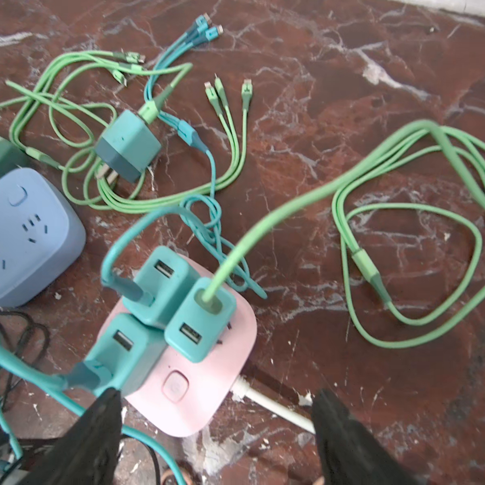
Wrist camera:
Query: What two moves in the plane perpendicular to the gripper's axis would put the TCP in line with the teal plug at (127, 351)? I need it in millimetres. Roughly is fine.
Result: left: 44 mm, down: 27 mm
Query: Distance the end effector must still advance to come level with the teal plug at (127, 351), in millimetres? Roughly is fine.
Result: 46 mm
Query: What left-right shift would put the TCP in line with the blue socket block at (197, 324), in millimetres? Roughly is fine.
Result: left: 7 mm
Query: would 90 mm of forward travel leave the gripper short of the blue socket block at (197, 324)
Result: no
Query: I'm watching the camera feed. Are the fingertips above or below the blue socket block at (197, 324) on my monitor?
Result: below
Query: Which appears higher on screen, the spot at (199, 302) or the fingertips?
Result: the spot at (199, 302)
